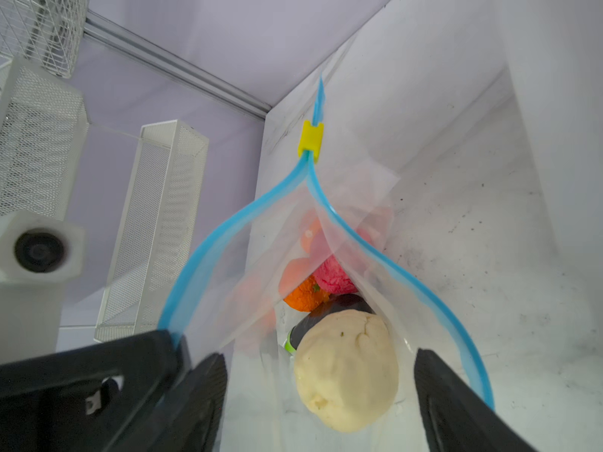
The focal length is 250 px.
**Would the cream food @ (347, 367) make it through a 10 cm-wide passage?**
Yes.

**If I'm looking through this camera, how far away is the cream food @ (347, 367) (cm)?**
16.0 cm.

